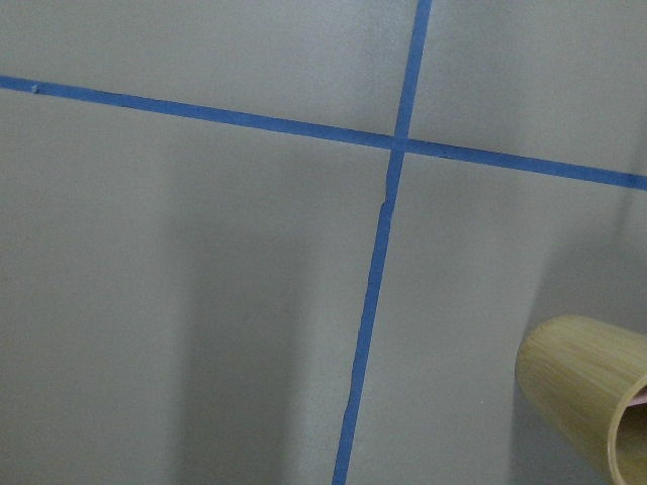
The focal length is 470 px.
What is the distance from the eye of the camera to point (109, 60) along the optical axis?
363mm

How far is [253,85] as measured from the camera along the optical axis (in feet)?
1.17

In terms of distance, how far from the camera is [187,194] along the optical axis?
36.1cm

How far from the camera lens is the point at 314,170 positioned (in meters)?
0.35

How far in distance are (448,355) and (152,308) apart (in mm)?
230

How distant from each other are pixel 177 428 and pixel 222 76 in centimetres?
27.6

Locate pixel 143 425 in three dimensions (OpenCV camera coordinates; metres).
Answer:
(-0.143, 0.145, 0.367)

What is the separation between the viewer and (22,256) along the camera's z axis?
0.37m

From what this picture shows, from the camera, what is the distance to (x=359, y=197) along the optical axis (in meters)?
0.35

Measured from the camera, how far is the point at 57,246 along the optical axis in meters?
0.37

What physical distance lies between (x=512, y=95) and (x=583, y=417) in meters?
0.22

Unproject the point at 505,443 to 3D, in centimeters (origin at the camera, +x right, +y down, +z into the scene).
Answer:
(13.5, 15.1, 34.9)

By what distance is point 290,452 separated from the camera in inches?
14.16

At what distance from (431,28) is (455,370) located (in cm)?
25.5

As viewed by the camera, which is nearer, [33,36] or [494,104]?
[494,104]

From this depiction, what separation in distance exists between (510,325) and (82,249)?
0.33 m

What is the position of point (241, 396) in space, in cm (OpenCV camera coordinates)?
(-6.5, 12.0, 36.1)

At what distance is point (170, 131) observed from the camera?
0.36m

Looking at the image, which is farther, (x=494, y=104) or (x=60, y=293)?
(x=60, y=293)

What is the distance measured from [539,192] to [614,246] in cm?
6.7

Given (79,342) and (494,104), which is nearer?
(494,104)
